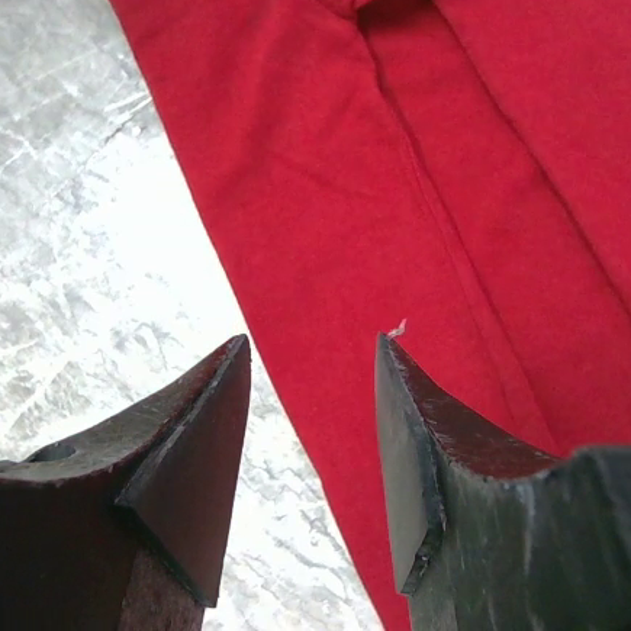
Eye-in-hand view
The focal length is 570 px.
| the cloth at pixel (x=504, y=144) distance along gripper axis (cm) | 13 |
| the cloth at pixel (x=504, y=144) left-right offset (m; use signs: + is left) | -0.08 |
